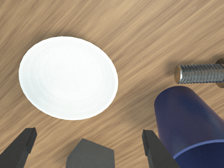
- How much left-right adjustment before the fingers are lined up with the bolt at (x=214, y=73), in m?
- 0.117 m right
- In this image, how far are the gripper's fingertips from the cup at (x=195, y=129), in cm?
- 9.1 cm
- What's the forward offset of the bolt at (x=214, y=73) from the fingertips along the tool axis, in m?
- 0.074 m
